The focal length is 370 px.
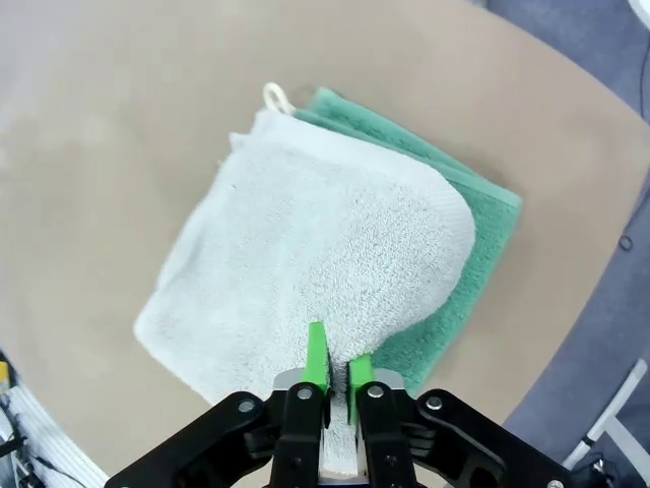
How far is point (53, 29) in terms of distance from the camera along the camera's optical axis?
32.3 cm

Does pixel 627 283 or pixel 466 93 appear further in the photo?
pixel 627 283

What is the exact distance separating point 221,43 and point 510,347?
13.15 inches

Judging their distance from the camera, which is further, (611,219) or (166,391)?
(166,391)

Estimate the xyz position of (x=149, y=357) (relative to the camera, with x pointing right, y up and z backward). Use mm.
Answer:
(-161, -98, -302)

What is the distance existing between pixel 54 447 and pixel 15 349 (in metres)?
0.38

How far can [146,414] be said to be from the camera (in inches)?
12.18

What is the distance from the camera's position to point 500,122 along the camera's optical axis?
0.23m

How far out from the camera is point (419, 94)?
243mm

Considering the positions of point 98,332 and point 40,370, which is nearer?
point 98,332

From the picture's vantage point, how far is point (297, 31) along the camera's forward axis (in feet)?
0.85

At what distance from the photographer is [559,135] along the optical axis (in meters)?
0.22

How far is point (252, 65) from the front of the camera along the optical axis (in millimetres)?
267

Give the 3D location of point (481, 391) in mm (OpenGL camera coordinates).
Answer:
(117, -106, -247)

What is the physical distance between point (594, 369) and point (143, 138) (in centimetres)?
134.0

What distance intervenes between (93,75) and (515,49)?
0.40 metres

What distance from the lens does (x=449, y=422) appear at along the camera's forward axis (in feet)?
0.30

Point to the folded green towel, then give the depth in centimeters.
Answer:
[488, 247], 21.9 centimeters
